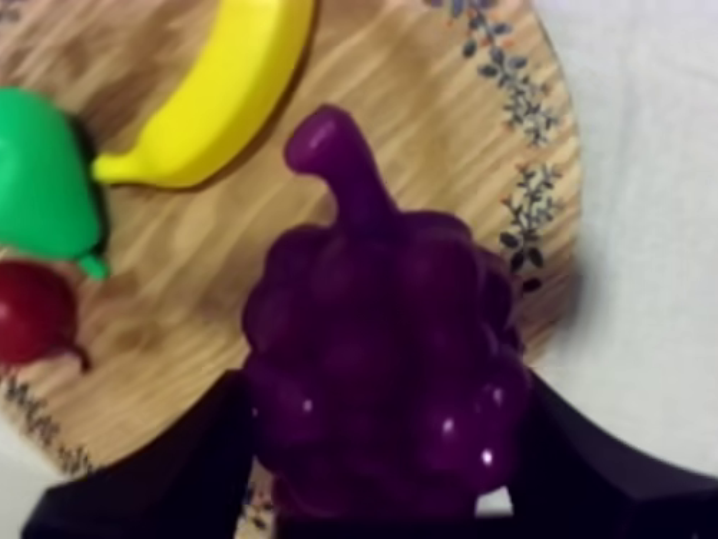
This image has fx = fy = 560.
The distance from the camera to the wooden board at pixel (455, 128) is 209 mm.
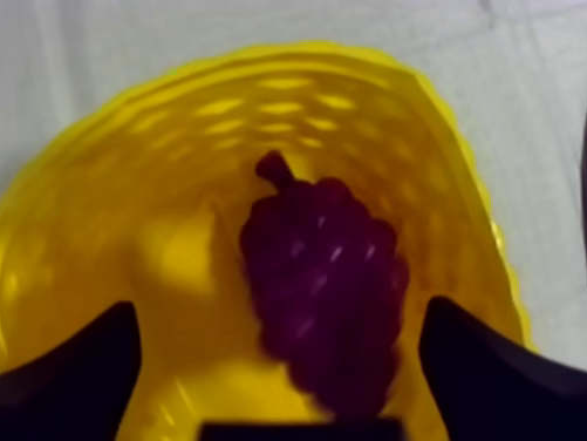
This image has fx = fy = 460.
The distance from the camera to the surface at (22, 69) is 254 mm.
